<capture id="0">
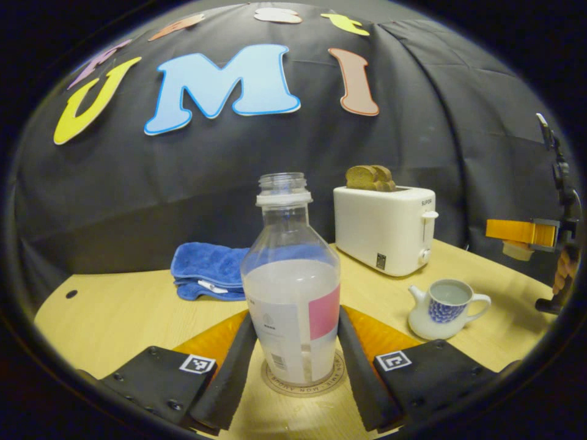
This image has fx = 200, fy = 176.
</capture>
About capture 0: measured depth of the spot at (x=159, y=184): 388 mm
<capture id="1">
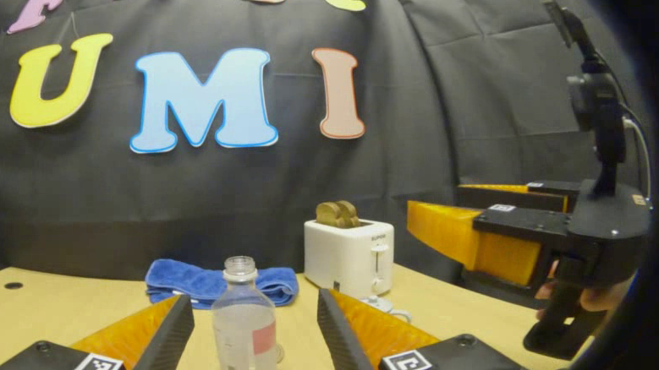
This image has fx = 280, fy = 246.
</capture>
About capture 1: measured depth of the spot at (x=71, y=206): 452 mm
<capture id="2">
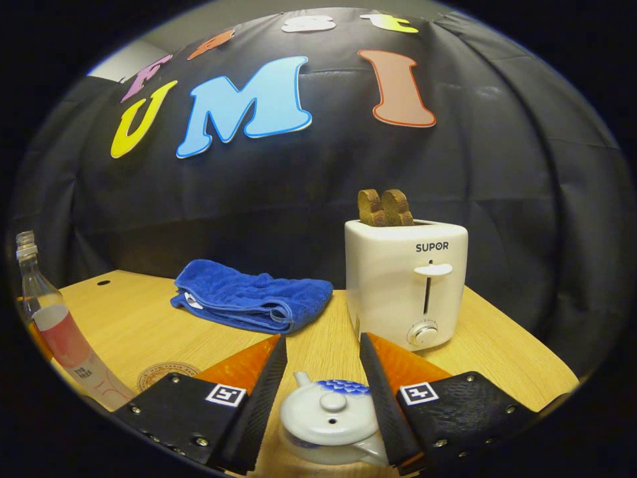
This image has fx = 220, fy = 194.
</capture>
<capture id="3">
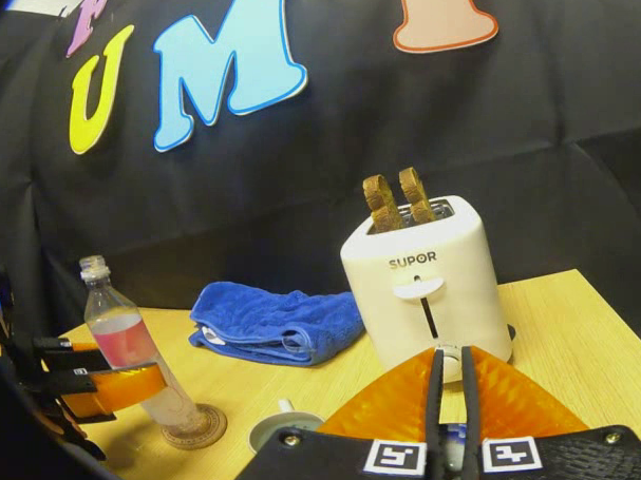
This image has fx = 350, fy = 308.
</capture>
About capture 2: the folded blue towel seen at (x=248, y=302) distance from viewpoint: 311 mm
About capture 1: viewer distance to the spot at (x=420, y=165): 841 mm
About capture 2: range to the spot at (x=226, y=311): 298 mm
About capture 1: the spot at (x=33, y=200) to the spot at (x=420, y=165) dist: 1177 mm
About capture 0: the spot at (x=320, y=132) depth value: 426 mm
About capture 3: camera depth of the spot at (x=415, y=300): 241 mm
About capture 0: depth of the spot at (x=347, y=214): 427 mm
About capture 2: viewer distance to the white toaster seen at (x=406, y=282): 176 mm
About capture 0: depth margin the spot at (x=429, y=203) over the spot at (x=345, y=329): 194 mm
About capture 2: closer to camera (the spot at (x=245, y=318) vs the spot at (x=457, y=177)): the spot at (x=245, y=318)
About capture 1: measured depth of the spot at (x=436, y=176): 863 mm
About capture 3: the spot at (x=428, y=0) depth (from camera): 367 mm
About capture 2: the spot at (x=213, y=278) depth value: 408 mm
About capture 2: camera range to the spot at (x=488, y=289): 350 mm
